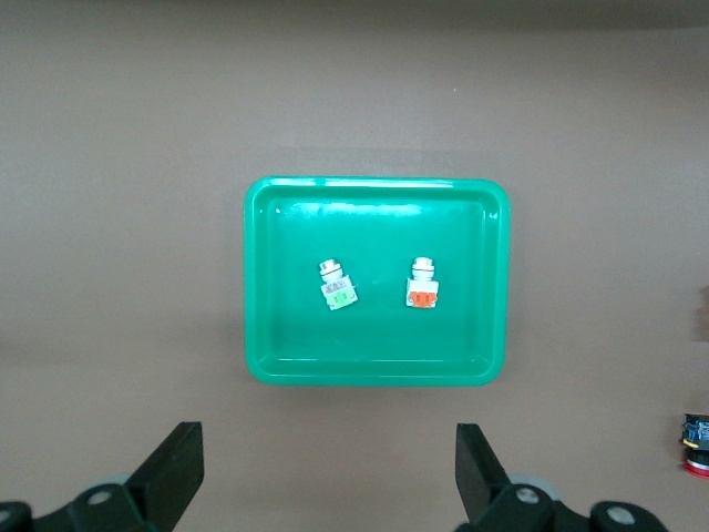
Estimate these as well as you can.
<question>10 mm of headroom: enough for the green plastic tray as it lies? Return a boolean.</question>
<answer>False</answer>
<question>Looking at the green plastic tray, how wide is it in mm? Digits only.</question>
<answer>328</answer>
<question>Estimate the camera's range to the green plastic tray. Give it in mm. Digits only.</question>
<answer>561</answer>
